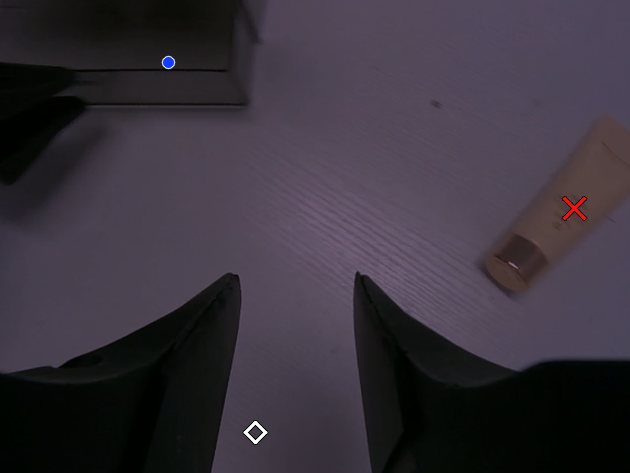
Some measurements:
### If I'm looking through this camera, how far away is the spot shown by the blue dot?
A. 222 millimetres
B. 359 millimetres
B

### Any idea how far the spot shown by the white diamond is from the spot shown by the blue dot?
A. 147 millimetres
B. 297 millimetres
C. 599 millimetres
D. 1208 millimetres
B

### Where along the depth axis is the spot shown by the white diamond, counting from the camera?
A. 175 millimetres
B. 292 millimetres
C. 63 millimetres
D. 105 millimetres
B

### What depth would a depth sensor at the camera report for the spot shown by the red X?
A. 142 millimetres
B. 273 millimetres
B

